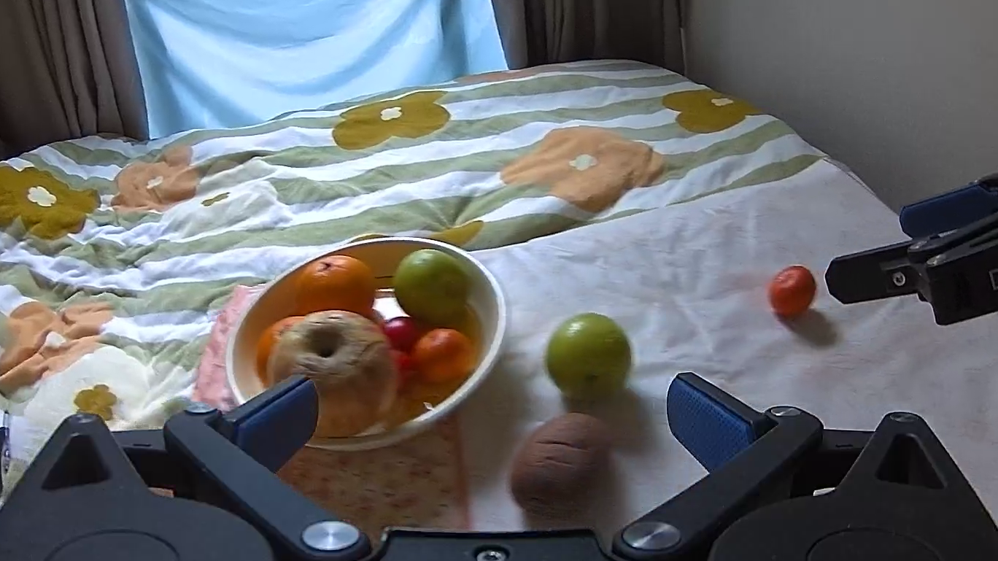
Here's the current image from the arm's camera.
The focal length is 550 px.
(1) What's the z-distance of the tangerine from the camera? A rough figure will do. Answer in a sentence.
Solution: Relative to the camera, the tangerine sits at a depth of 35 cm.
(2) To grasp the green apple, what opening width is needed? A rough figure will do. Answer in a sentence.
Solution: The real-world width of the green apple is close to 5 cm.
(3) Please determine how far apart the green apple seen at column 587, row 354 and the brown fruit seen at column 559, row 463 are. A rough figure will do. Answer in a sentence.
Solution: Taking depth into account, the green apple and the brown fruit are 7 cm apart.
(4) How far off is the brown fruit from whoever took this picture? A rough figure will do. Answer in a sentence.
Solution: The depth of the brown fruit is 26 cm.
(5) Where along the depth axis is the green apple, counting from the camera? A rough figure will do. Answer in a sentence.
Solution: The green apple has a depth from the camera of 31 cm.
